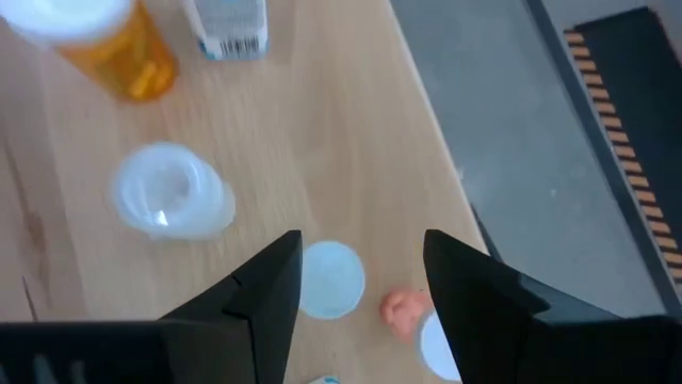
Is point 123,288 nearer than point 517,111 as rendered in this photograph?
Yes

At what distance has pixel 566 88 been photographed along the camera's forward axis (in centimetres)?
132.4

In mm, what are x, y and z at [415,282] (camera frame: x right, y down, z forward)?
(41, 48, 187)

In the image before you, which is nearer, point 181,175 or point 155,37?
point 181,175

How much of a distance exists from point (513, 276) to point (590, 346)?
2.8 cm

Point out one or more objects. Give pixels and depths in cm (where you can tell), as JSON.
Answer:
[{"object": "red-capped vial", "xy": [400, 309], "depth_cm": 17.2}, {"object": "pale-blue-capped vial", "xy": [331, 280], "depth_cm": 12.2}, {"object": "white labelled bottle", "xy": [228, 26], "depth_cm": 16.8}, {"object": "clear-capped vial", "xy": [171, 200]}, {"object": "orange bottle", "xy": [127, 56], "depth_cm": 14.9}]

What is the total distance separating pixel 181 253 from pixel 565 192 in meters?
1.403

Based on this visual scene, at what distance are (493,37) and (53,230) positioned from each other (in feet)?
4.812

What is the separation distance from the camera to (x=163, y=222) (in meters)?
0.120

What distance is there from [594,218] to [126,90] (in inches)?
58.80

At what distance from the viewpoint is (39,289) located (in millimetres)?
291

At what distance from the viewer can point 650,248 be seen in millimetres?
1253

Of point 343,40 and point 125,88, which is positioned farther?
point 343,40

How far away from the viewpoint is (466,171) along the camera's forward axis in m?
1.220

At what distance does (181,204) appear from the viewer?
120 mm

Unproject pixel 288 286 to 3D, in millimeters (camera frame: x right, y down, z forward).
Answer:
(-12, 22, 82)

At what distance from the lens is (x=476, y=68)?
50.94 inches

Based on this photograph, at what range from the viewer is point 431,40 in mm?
1293
